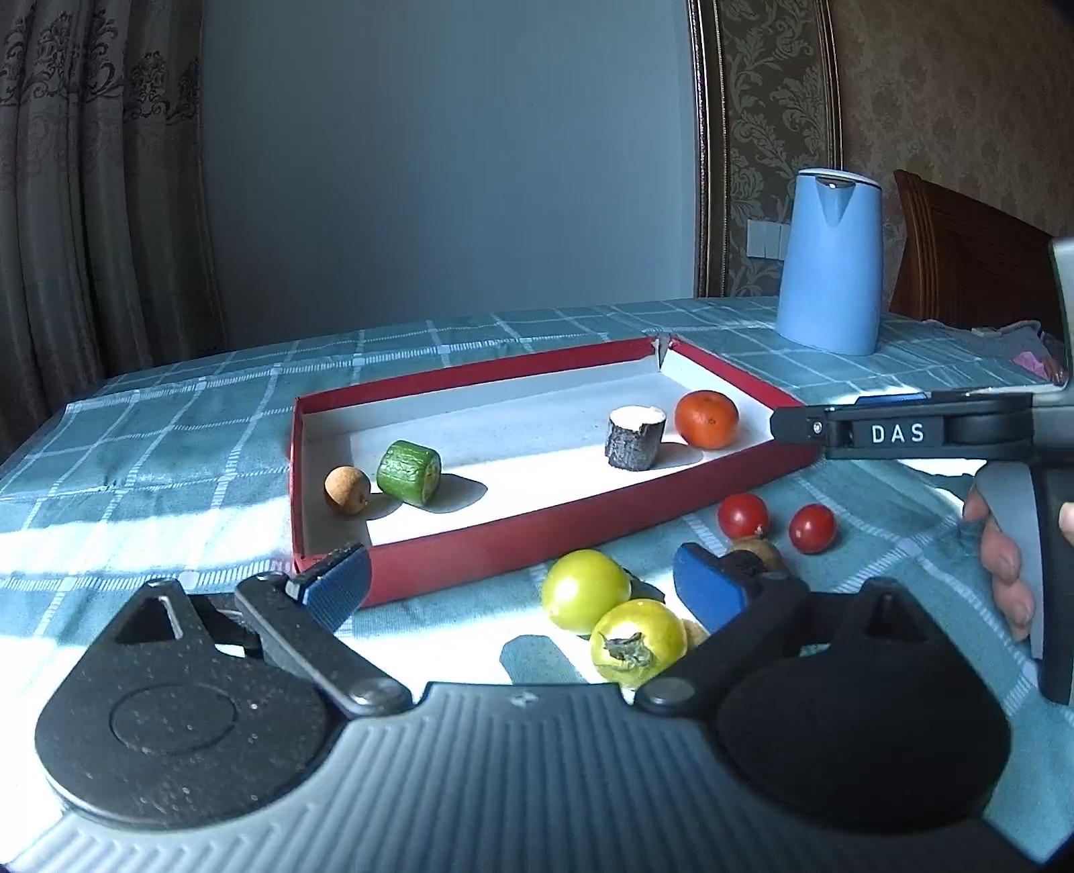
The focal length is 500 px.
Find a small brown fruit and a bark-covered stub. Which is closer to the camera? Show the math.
Small brown fruit: at (348, 491), depth ≈ 25.1 cm
Bark-covered stub: at (636, 438), depth ≈ 29.0 cm
Compare the depths: 25.1 < 29.0
Closer to the camera: small brown fruit
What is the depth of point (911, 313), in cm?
100.4
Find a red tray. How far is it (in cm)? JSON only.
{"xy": [469, 557], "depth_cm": 20.6}
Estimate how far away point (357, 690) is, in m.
0.061
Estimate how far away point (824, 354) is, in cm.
52.3
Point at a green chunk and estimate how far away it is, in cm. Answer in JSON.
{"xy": [410, 472], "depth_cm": 25.5}
